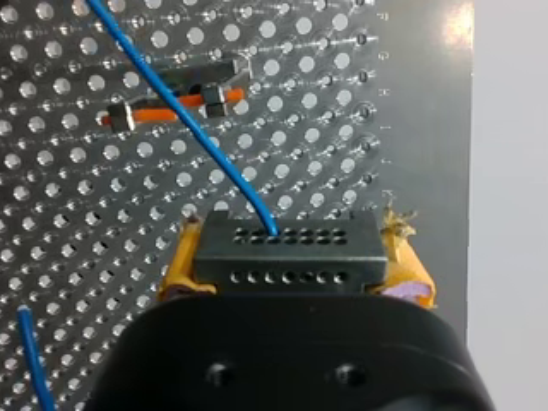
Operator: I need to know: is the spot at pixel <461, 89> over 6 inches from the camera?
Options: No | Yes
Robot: Yes
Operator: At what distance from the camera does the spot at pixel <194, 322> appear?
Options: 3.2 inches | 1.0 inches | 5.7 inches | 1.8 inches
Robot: 3.2 inches
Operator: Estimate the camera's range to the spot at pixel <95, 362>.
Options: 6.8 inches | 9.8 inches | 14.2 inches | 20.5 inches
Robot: 14.2 inches
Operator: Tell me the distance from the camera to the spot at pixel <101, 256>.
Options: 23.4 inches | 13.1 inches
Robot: 13.1 inches
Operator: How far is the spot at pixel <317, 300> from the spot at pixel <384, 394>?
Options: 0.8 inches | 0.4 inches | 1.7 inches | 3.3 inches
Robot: 0.8 inches
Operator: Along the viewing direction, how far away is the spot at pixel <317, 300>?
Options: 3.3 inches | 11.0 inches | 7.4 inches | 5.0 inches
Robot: 3.3 inches
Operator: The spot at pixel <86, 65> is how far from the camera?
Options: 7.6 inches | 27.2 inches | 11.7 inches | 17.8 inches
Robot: 11.7 inches
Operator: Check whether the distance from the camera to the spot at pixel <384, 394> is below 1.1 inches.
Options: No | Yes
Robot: No
